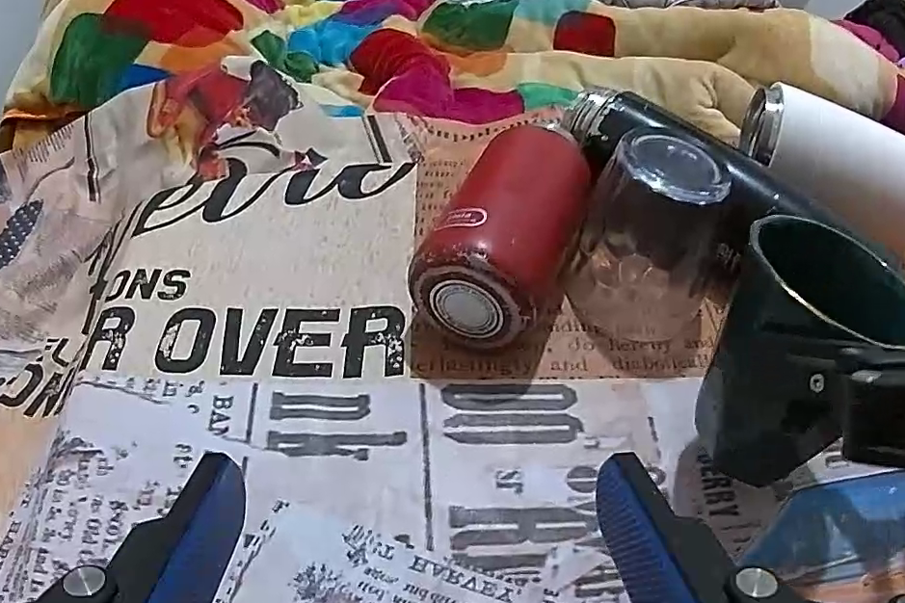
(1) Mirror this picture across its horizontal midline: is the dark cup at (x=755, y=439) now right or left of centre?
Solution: right
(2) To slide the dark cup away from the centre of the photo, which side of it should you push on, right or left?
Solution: left
